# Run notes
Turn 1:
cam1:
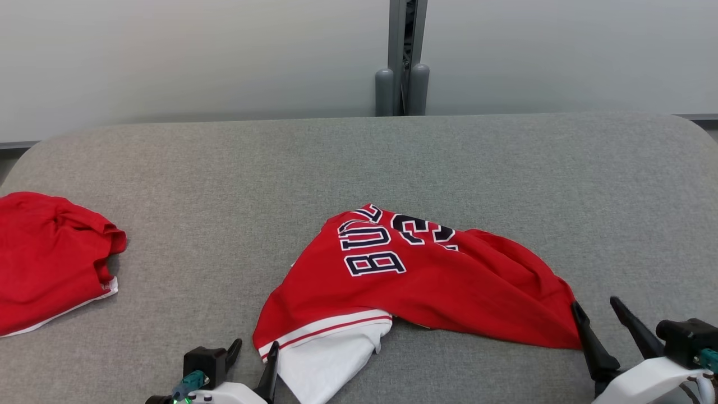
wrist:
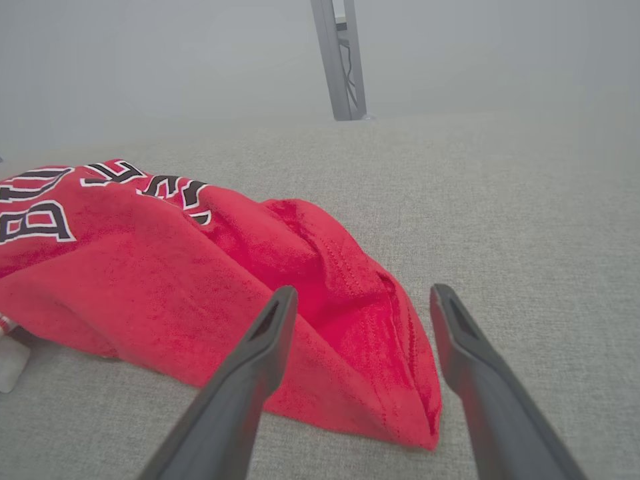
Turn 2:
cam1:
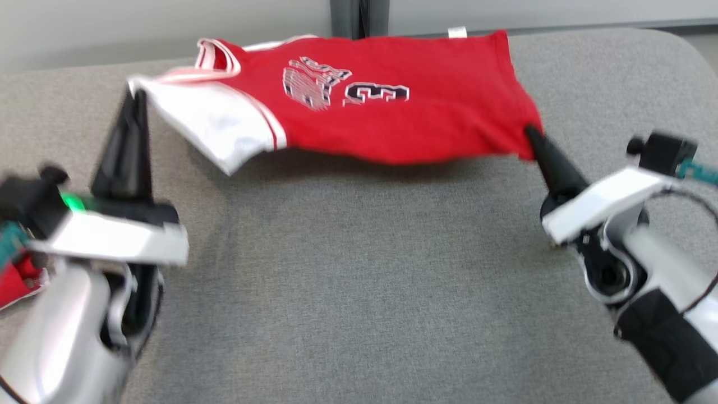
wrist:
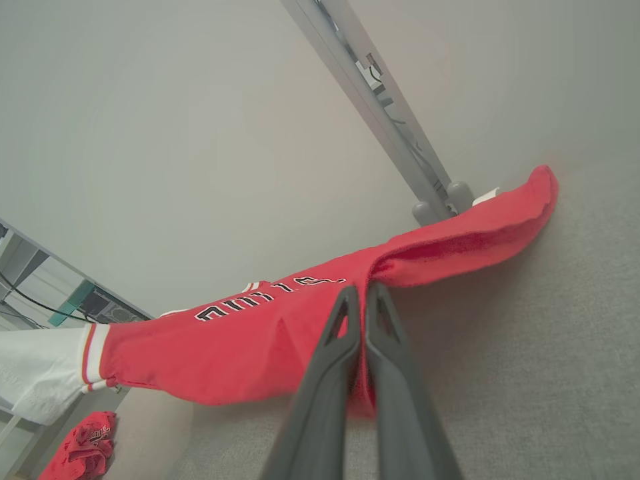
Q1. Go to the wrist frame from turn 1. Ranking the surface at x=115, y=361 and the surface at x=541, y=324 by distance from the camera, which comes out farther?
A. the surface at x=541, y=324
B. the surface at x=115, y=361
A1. B

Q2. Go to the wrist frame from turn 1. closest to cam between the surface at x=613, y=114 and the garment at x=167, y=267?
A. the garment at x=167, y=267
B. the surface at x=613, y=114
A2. A

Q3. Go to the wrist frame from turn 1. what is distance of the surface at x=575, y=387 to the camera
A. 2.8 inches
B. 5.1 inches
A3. B

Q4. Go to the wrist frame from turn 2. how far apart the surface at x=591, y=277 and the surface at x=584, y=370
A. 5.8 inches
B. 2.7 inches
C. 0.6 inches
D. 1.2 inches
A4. B

